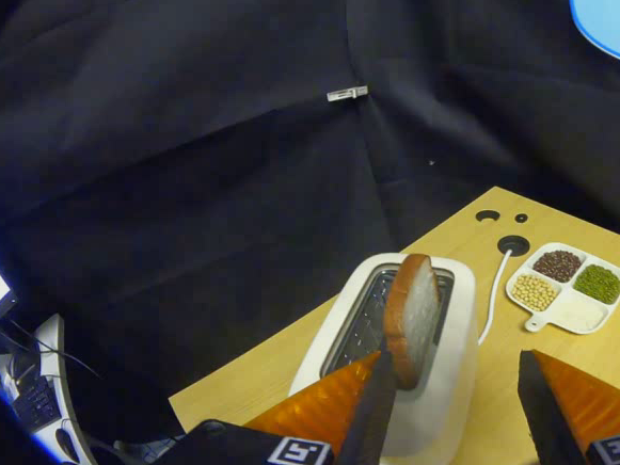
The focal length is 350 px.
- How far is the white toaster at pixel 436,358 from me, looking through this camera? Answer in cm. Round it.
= 23
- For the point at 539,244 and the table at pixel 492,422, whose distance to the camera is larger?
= point at 539,244
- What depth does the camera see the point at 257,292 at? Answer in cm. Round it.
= 93
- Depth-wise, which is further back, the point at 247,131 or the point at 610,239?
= point at 247,131
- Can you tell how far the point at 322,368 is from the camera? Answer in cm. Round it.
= 26
